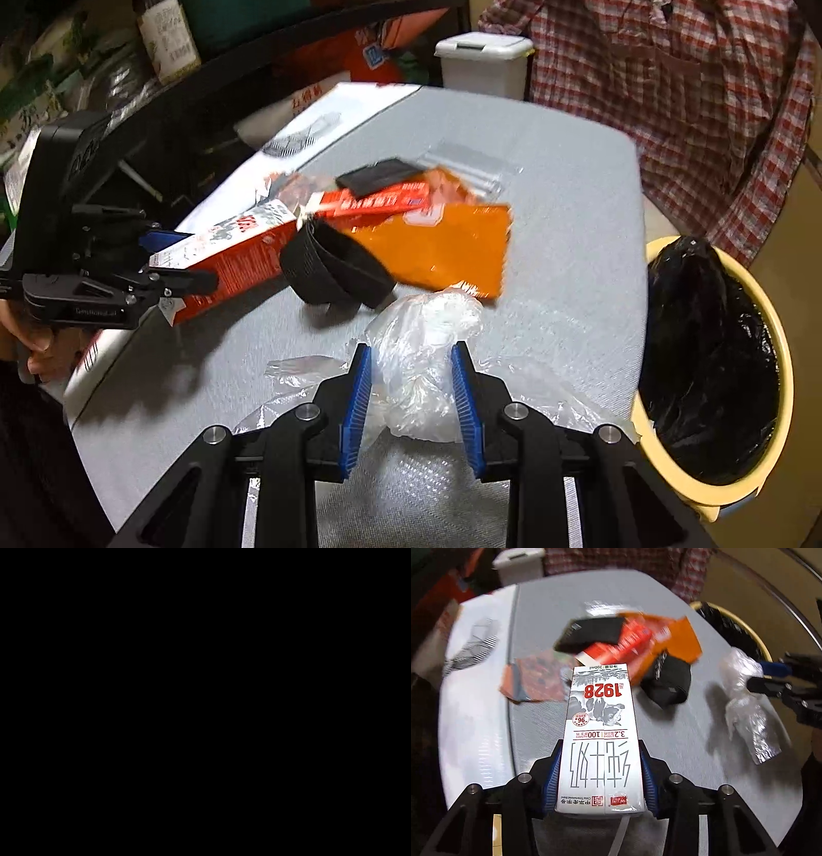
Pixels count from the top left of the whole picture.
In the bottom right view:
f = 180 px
**Not the length, the width: how wide is the milk carton at pixel (601, 730)?**
approximately 4.5 centimeters

**What's the distance to the reddish torn wrapper at pixel (533, 681) from the camera position?**
approximately 20.0 centimeters

**Which is closer: the striped drawing at pixel (474, 648), the milk carton at pixel (601, 730)?**
the milk carton

**Now find how far the striped drawing at pixel (474, 648) is from the milk carton at pixel (601, 730).**
approximately 24.4 centimeters

